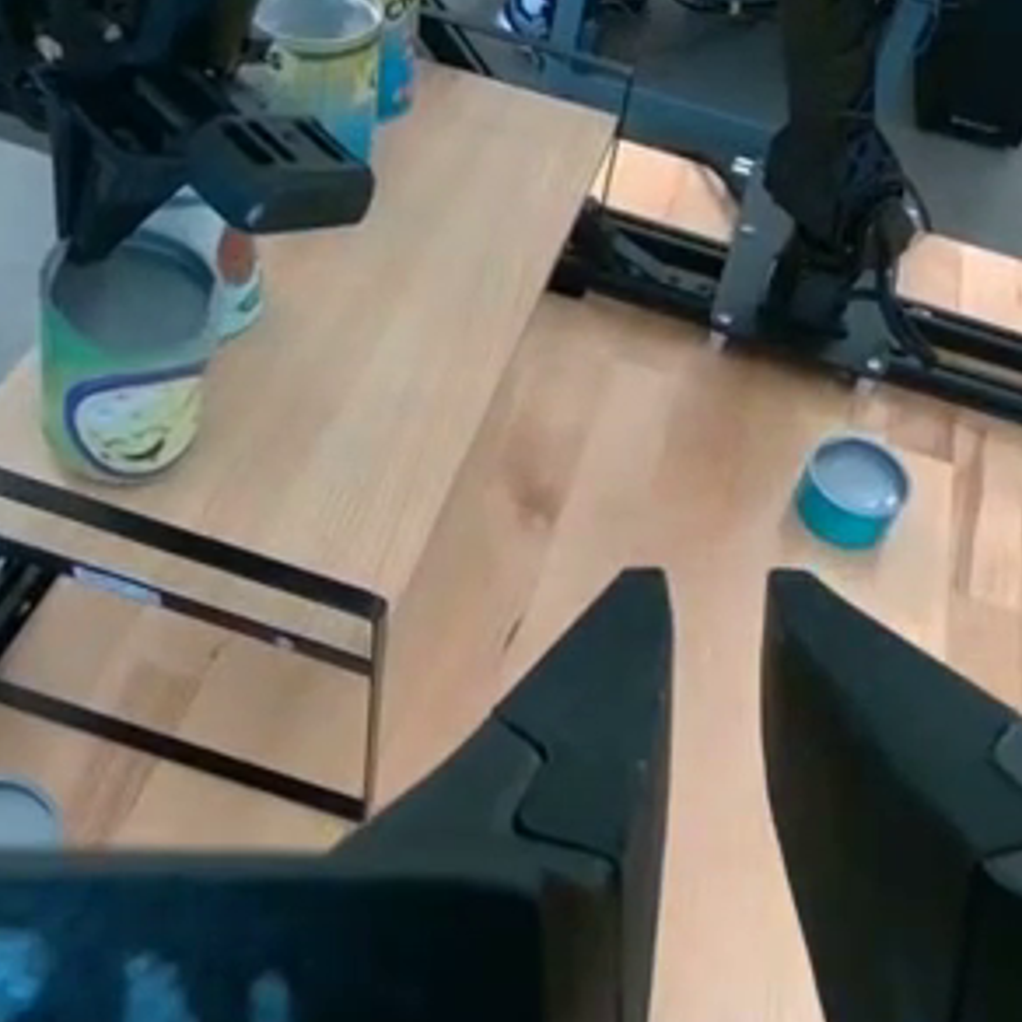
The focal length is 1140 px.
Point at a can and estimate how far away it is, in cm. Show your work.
Location: (320, 19)
Edge pixels: (265, 60), (376, 66)
Size in the image = √((376 − 265)² + (66 − 60)²) = 111 px
Real size ≈ 5.2 cm
Distance = focal length × real size / size in the image = 1140 × 5.2 / 111 = 53.4 cm
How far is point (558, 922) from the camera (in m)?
0.034
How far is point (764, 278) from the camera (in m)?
0.790
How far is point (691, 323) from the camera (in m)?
0.804
